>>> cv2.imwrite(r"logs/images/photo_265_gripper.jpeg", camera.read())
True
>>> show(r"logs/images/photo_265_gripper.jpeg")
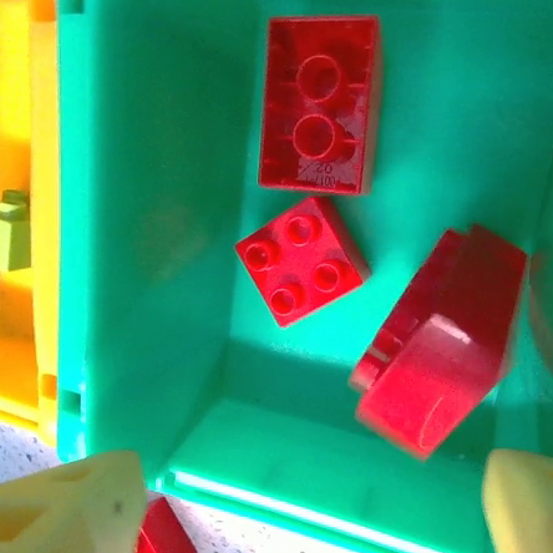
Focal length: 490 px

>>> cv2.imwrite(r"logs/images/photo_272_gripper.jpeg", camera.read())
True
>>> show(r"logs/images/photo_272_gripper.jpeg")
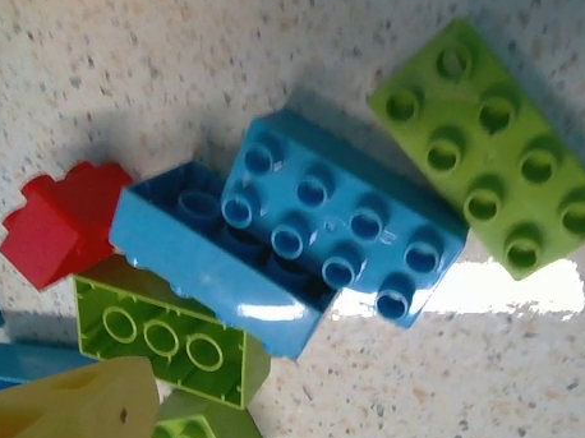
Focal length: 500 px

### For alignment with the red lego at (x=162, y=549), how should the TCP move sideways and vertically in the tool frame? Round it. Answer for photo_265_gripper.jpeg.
left by 6cm, down by 12cm

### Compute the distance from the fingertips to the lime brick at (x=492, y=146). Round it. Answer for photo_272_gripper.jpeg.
6cm

